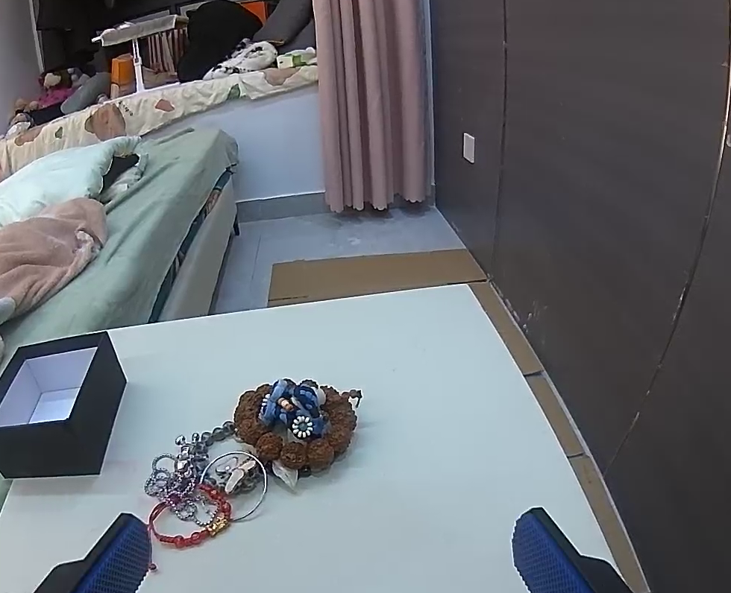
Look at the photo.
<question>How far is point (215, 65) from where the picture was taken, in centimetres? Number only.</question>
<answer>181.5</answer>
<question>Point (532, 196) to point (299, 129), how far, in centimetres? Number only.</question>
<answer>108.7</answer>
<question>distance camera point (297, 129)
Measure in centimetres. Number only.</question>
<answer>178.9</answer>
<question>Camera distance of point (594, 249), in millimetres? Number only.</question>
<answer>808</answer>
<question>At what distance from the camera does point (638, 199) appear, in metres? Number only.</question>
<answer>0.652</answer>
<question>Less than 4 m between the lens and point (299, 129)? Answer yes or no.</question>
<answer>Yes.</answer>
